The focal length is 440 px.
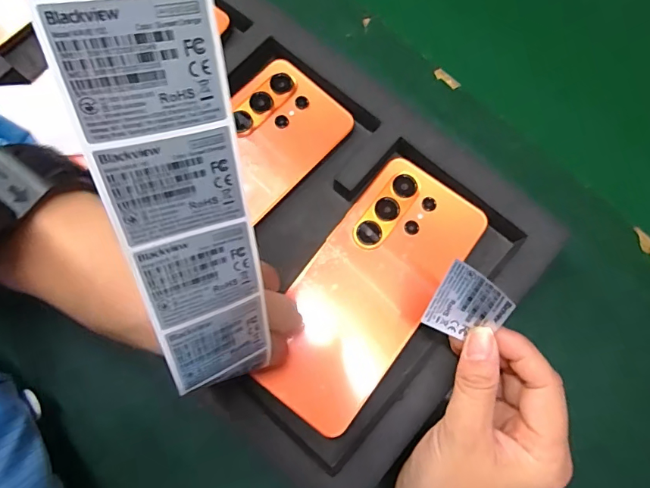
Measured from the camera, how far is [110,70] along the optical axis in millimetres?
115

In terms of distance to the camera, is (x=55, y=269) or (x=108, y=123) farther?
(x=55, y=269)

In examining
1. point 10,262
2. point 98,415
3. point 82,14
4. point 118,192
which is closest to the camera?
point 82,14

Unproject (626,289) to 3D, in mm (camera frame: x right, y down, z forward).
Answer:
(204, 30, 297)

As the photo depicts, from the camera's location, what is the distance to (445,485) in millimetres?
202

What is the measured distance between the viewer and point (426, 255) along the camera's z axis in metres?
0.283

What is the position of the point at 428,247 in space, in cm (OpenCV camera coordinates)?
(6.7, 0.2, 28.4)

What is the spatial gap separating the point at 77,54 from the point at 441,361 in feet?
0.730

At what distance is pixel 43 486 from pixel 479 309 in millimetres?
244

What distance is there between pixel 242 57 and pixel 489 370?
0.250 metres

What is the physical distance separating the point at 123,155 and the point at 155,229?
0.028 meters

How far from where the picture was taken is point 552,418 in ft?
0.660

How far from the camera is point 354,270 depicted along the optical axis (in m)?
0.279

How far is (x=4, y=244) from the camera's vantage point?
179 mm

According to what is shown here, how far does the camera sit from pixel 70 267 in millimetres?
186

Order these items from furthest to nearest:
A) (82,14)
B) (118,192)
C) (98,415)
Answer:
(98,415)
(118,192)
(82,14)

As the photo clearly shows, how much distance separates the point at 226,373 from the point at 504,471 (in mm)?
134

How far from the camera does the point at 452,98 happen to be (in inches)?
13.06

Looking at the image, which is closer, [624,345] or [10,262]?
[10,262]

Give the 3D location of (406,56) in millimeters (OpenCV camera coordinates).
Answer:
(63, -145, 341)

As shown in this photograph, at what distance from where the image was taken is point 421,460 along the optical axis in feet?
0.698

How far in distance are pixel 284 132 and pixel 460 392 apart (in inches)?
7.78
